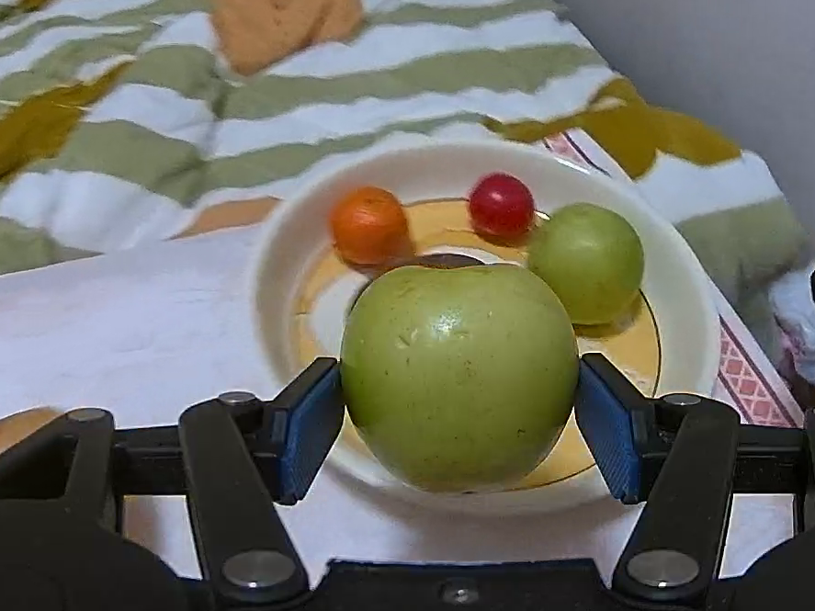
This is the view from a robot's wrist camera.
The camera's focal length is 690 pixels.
1. The large green apple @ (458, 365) doesn't move. Which direction in the frame, up or down, does the small red fruit @ (499, 203) have to travel to reach it?
down
2. So to get the small red fruit @ (499, 203) to the large green apple, are we moving it closer to the camera or farther from the camera?
closer
3. With the cream plate @ (300, 287) as the goal, is the required motion of the small red fruit @ (499, 203) to the left or to the right in the image?
left
4. Based on the photo, is the large green apple narrow enough to grip with fingers that open to 2 centimeters? Write 1 for yes and 0 for no.
0
5. From the camera's view, to reach the cream plate @ (300, 287), which way must the large green apple travel horizontally?
left
6. What is the depth of the cream plate @ (300, 287) relative to the large green apple, as seen from the camera: farther or closer?
farther
7. Is a finger opening of 2 centimeters wide enough for the small red fruit @ (499, 203)? Write 1 for yes and 0 for no.
0
